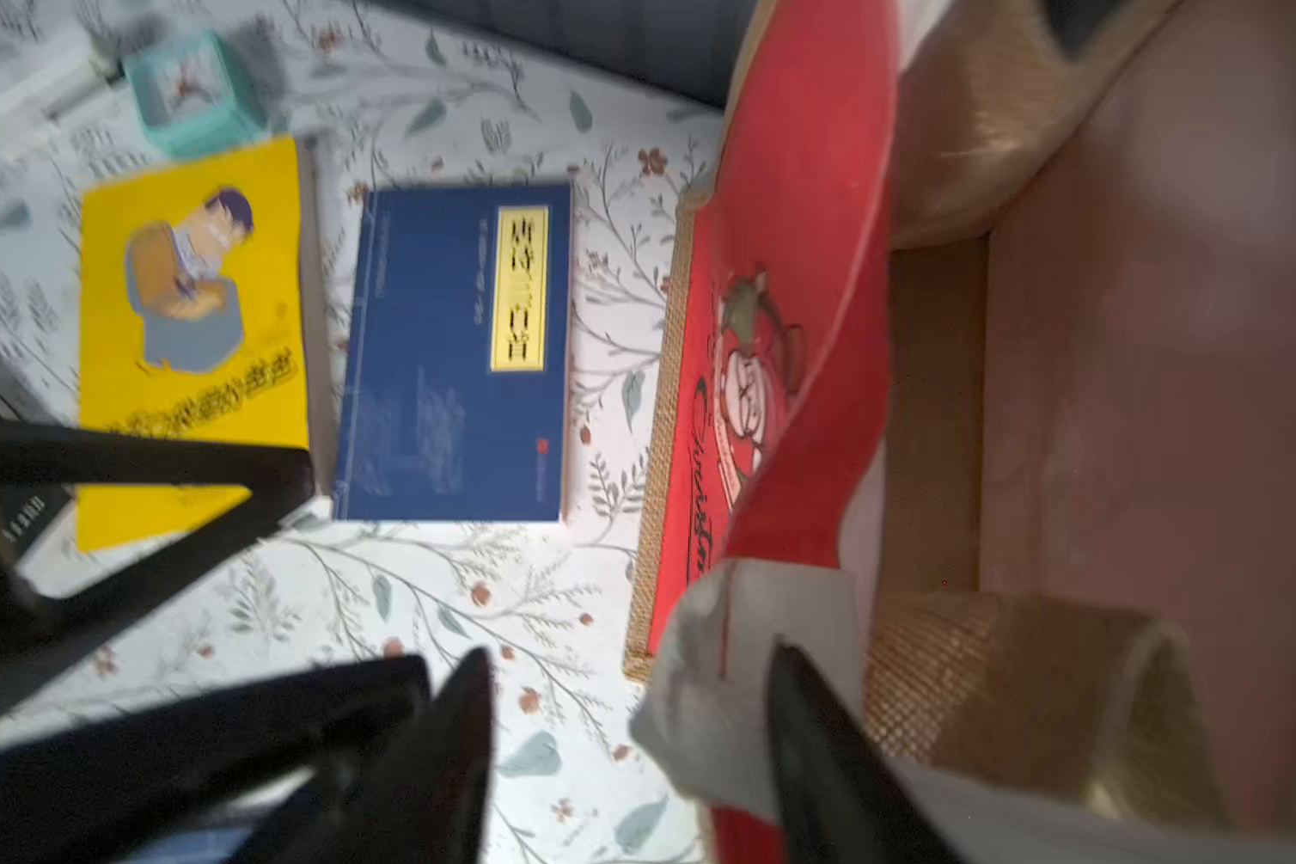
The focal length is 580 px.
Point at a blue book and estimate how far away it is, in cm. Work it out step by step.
Location: (456, 362)
Opposite edges: (449, 520), (456, 188)
Apparent span = √((456 - 449)² + (520 - 188)²) = 332 px
Physical span ≈ 18.1 cm
Distance = focal length · physical span / apparent span = 580 · 18.1 / 332 = 31.6 cm
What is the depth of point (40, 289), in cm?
36.2
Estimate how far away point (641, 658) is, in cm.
29.6
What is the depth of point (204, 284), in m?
0.340
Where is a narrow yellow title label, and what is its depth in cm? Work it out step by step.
Location: (520, 244)
Opposite edges: (517, 370), (523, 207)
Apparent span = √((523 - 517)² + (370 - 207)²) = 163 px
Physical span ≈ 9.3 cm
Distance = focal length · physical span / apparent span = 580 · 9.3 / 163 = 33.1 cm
